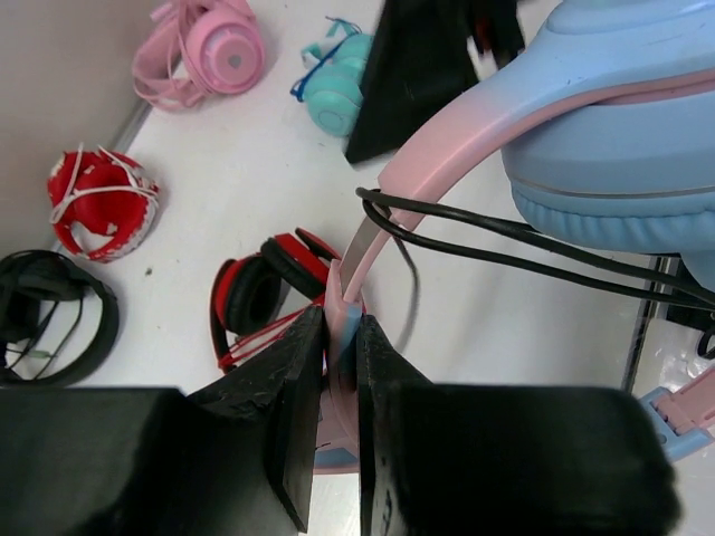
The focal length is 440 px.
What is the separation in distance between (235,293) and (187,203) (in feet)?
0.731

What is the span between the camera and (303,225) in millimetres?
540

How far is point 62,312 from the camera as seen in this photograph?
574mm

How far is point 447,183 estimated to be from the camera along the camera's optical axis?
0.099 metres

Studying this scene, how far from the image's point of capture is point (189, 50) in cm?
56.8

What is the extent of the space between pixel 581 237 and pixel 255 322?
15.75 inches

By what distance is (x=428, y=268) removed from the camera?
19.16 inches

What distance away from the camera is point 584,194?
0.099 m

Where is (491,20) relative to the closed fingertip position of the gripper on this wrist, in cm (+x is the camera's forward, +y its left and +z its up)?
(4.6, -6.6, 13.0)

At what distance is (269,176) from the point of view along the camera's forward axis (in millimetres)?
576

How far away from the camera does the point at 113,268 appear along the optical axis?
1.905ft

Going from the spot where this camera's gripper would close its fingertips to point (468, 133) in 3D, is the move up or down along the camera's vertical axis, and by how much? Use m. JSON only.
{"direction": "up", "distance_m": 0.047}

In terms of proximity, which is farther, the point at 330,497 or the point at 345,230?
the point at 345,230

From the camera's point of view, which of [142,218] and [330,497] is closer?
[330,497]

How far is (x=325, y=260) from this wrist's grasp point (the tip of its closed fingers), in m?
0.310

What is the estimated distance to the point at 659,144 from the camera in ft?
0.282

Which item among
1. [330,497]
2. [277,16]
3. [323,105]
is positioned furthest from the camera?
[277,16]

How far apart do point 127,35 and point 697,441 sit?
31.02 inches

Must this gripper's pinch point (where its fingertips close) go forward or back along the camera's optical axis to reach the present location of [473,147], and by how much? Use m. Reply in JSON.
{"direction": "back", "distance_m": 0.055}

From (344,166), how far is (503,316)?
0.872 feet

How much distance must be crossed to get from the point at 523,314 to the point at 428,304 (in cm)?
9.7

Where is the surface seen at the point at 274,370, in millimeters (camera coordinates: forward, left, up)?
(93, 18, -21)

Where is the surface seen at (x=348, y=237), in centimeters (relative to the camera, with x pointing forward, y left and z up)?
(52.1, 1.1, 4.1)

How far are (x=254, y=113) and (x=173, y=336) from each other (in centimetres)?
32.5

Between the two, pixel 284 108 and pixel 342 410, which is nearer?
pixel 342 410

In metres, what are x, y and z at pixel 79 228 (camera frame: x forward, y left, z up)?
(0.593, 0.379, 0.059)

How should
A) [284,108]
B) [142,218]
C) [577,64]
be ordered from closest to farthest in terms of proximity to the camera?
[577,64] < [142,218] < [284,108]
